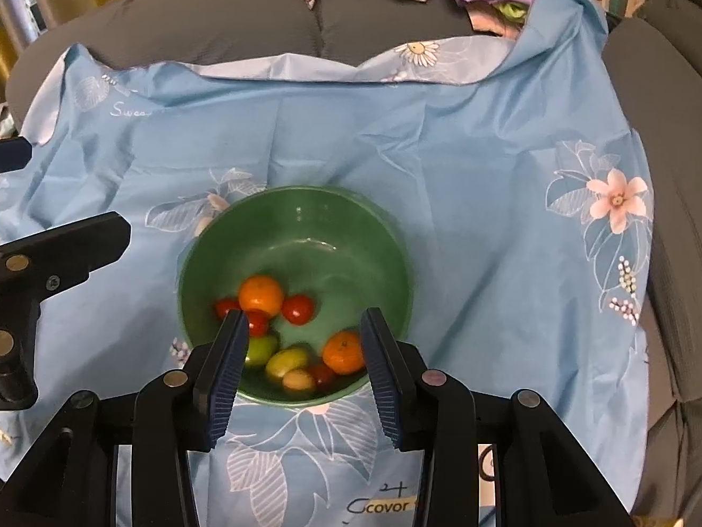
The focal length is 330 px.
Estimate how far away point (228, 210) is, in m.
0.32
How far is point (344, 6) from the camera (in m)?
0.47
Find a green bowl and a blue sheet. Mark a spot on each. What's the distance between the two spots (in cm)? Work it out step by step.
Green bowl: pixel (328, 245), depth ~ 35.8 cm
Blue sheet: pixel (505, 159), depth ~ 44.8 cm
Difference in the image plane ~ 32.3 cm
Depth difference = 44.8 - 35.8 = 9.0 cm
Straight-line distance = sqrt(difference in the image plane**2 + depth difference**2) = sqrt(32.3**2 + 9.0**2) = 33.5 cm
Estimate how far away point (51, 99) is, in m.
0.50
